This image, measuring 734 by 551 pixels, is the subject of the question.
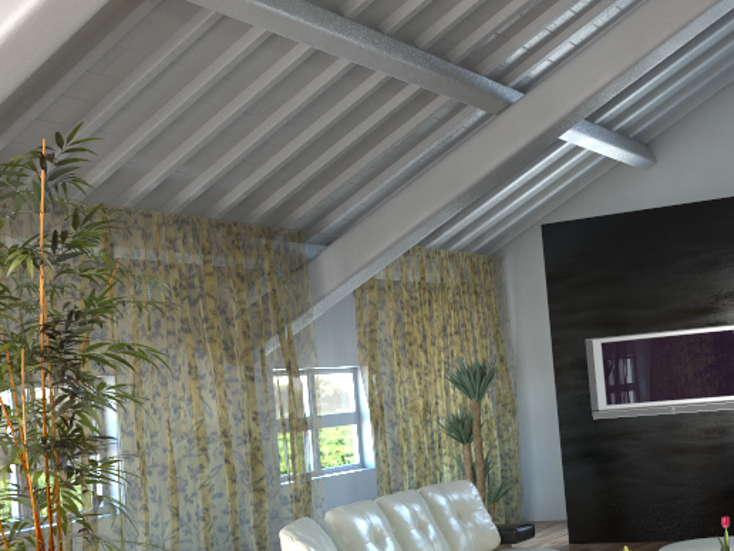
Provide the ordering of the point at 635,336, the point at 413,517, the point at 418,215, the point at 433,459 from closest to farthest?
the point at 413,517 < the point at 418,215 < the point at 635,336 < the point at 433,459

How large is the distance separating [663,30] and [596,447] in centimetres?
347

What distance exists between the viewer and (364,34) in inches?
282

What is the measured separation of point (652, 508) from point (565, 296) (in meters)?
1.82

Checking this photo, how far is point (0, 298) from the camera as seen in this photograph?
5.25 metres

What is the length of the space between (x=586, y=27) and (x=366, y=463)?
470cm

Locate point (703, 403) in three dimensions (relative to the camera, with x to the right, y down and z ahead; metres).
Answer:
(2.57, 0.98, 9.45)

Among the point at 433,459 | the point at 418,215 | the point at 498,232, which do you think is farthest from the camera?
the point at 433,459

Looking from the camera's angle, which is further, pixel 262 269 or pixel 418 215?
pixel 262 269

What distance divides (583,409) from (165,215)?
4.32 meters

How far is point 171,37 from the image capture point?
21.7ft

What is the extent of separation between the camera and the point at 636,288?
32.2 ft

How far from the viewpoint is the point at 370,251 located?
30.3 feet

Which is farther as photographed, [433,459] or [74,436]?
[433,459]

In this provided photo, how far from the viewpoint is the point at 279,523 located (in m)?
12.9

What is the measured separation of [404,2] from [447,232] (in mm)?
3931

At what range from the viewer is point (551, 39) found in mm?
8747

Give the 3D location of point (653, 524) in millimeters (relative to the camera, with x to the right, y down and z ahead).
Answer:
(2237, 1945, 9657)

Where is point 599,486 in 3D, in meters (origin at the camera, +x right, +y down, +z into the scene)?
(1.85, 1.68, 9.91)

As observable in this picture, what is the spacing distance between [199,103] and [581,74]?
8.70 ft

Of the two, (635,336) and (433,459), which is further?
(433,459)

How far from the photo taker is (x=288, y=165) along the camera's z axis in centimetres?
859

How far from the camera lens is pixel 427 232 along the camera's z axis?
9.26 m
